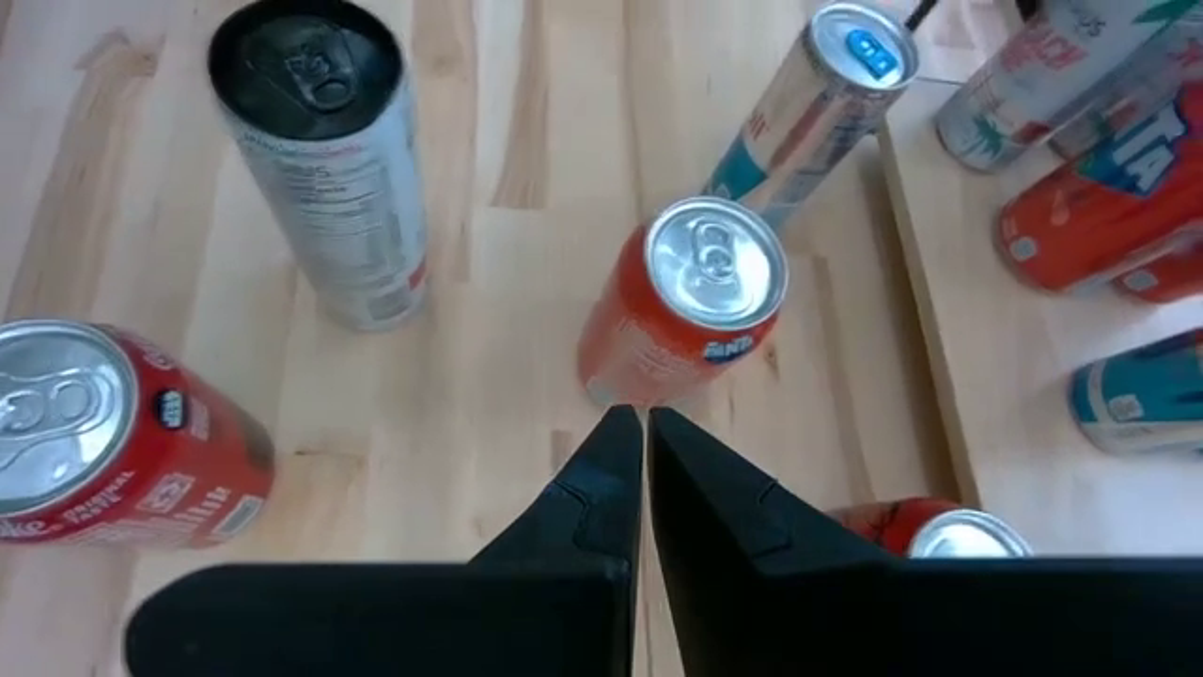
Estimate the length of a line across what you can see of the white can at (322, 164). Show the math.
True size: about 5.3 cm
Endpoints: (263, 189), (414, 128)
Size in pixels = sqrt((414 - 263)^2 + (189 - 128)^2) = 163 px
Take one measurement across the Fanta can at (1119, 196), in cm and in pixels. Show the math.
True size: about 6.2 cm
Endpoints: (1091, 152), (1159, 257)
Size in pixels = sqrt((1159 - 1091)^2 + (257 - 152)^2) = 125 px
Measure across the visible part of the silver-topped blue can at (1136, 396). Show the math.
True size: about 5.2 cm
Endpoints: (1136, 348), (1136, 452)
Size in pixels = 452 - 348 = 104 px
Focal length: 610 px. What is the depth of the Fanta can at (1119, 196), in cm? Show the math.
Distance = focal length * true size / size in pixels = 610 * 6.2 / 125 = 30.3 cm
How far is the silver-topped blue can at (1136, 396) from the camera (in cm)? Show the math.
Distance = focal length * true size / size in pixels = 610 * 5.2 / 104 = 30.5 cm
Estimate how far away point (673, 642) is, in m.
0.287
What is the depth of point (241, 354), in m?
0.294
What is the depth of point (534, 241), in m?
0.348
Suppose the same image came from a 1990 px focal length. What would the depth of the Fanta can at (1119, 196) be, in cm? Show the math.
Distance = focal length * true size / size in pixels = 1990 * 6.2 / 125 = 98.7 cm
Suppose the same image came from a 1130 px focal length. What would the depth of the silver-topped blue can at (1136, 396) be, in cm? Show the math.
Distance = focal length * true size / size in pixels = 1130 * 5.2 / 104 = 56.5 cm
